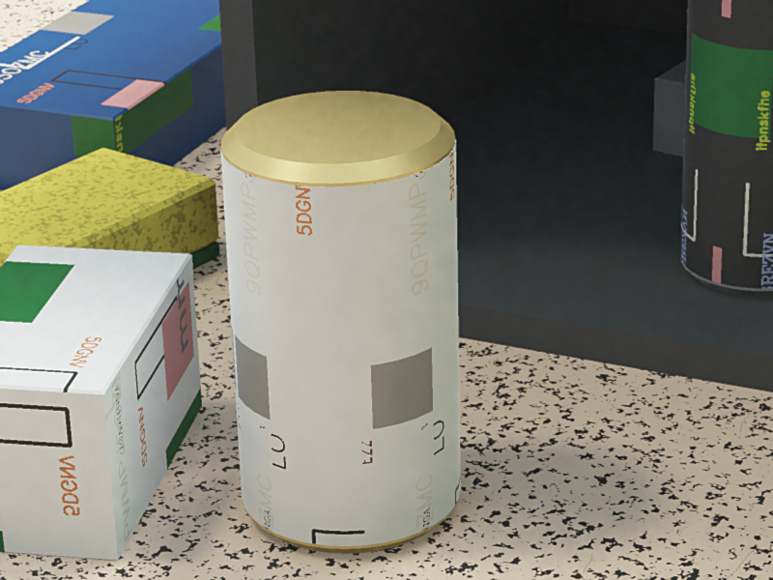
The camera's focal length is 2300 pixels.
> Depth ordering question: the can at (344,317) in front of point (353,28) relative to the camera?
yes
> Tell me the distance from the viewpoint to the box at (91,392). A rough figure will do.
65cm
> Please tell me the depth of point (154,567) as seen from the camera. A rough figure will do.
67cm
